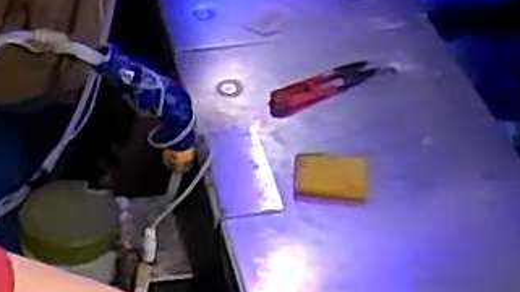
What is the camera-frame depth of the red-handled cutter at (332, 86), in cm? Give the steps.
Opposite edges: (270, 114), (395, 66)
Physical size across the line of sight ≈ 11.2 cm
Apparent size = √((395 − 270)² + (114 − 66)²) = 134 px
Focal length ≈ 960 px
Depth = focal length × physical size / apparent size = 960 × 11.2 / 134 = 80.2 cm
